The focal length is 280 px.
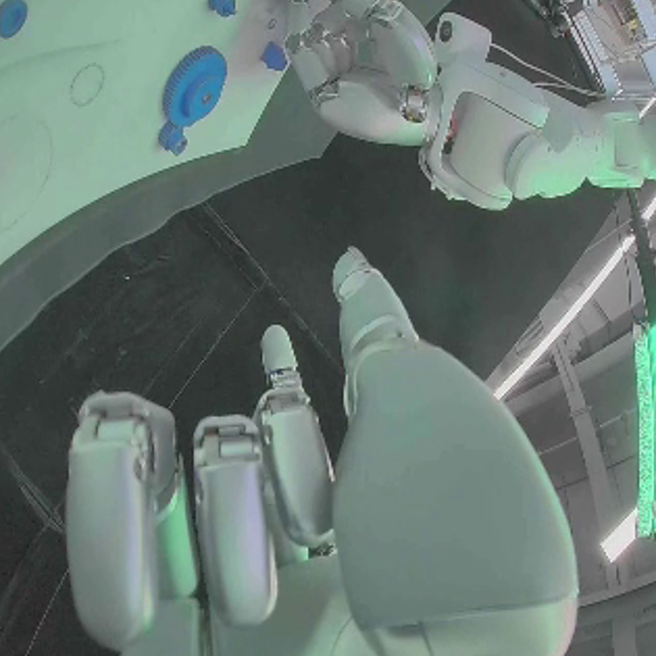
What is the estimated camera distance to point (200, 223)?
0.787 m

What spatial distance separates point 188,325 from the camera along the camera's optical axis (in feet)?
2.543

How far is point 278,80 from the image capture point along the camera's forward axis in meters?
0.319

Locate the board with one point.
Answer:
(53, 76)

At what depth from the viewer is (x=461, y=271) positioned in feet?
3.670

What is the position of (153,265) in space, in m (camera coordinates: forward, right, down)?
(0.669, -0.460, -0.145)

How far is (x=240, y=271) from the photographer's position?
0.897 meters

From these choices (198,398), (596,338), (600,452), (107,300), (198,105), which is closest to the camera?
(198,105)

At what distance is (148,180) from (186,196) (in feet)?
0.317

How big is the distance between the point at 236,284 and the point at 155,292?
262 mm

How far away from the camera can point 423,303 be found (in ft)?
3.771

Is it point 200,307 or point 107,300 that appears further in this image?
point 200,307

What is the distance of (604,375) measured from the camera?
77.91 inches

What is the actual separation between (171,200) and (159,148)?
9.4 centimetres

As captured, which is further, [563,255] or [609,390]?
[609,390]

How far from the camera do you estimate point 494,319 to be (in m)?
1.214

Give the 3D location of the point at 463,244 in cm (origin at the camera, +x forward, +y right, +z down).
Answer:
(107.6, 55.2, -29.3)

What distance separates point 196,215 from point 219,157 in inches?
19.46
